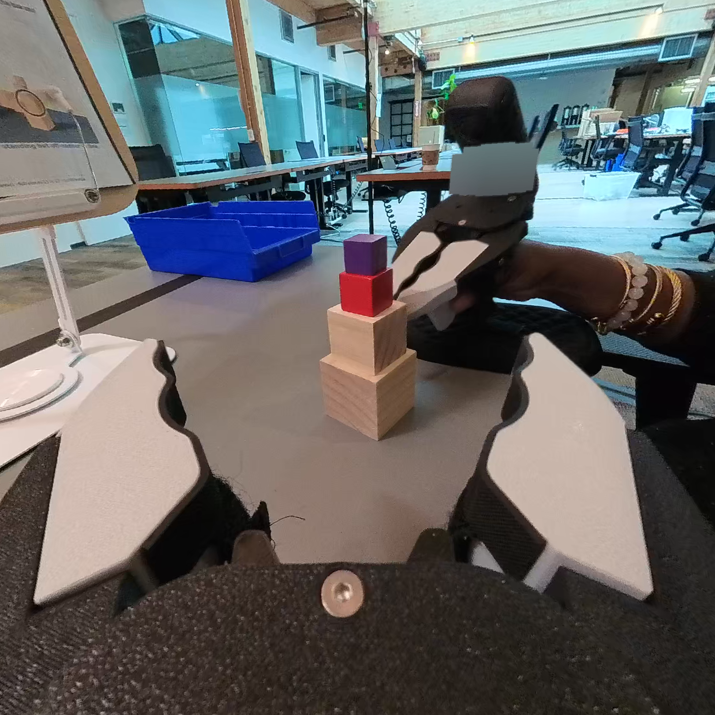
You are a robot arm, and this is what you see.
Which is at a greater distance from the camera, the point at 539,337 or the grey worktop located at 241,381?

Probably the grey worktop located at 241,381.

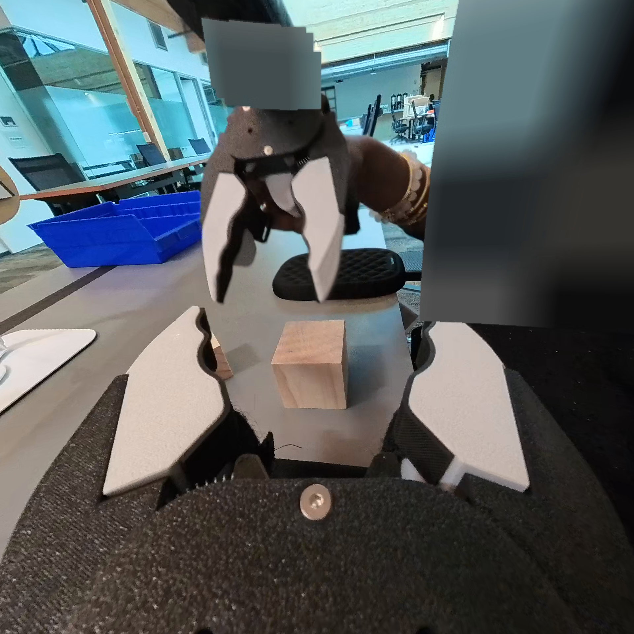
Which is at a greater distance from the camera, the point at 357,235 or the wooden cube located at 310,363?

Probably the point at 357,235.

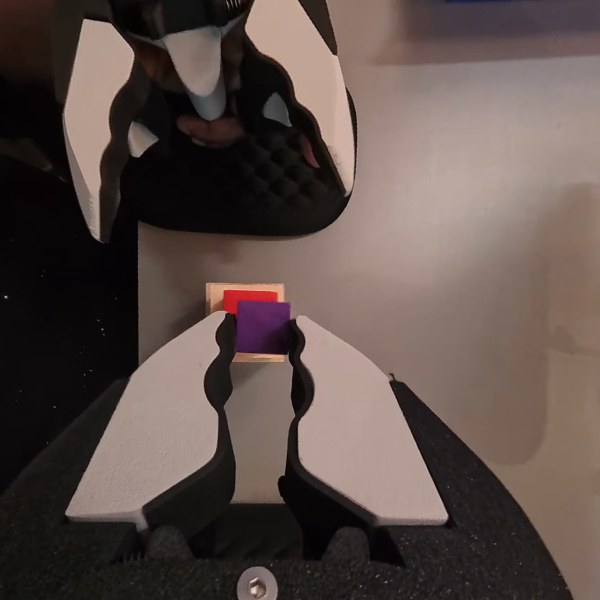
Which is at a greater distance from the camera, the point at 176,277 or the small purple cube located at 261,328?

Probably the point at 176,277.

